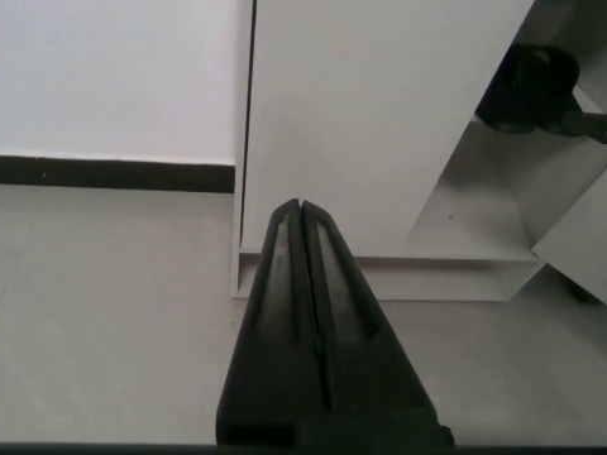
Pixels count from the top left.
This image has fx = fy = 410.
Depth comparison between the point at (x=142, y=18) and the point at (x=584, y=354): which is farther? the point at (x=584, y=354)
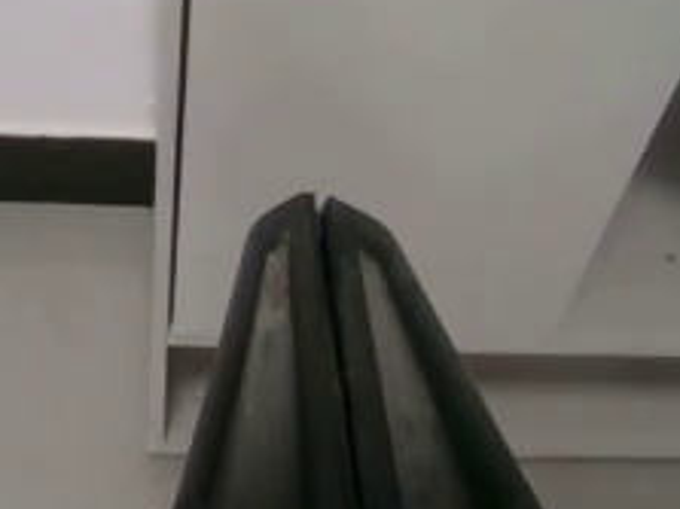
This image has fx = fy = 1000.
Depth comparison between the point at (x=41, y=291) and the point at (x=519, y=266): which is farther? the point at (x=41, y=291)
